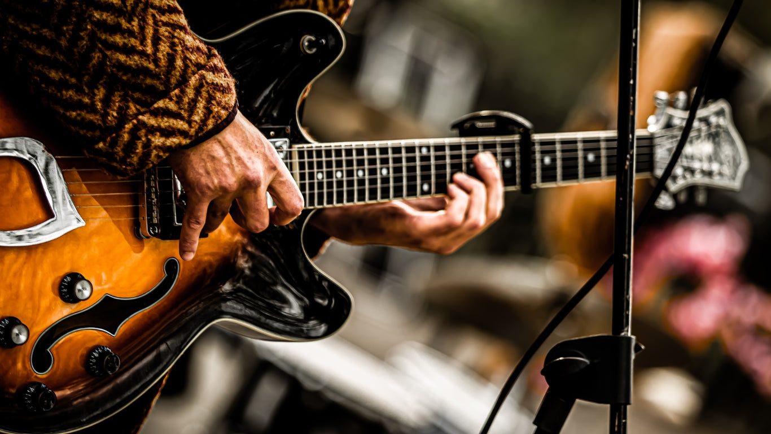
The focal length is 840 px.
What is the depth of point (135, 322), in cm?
86.7
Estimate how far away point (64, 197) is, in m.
0.816
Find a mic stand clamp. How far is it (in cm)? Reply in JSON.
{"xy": [585, 376], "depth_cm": 76.9}
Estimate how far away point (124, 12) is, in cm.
76.5
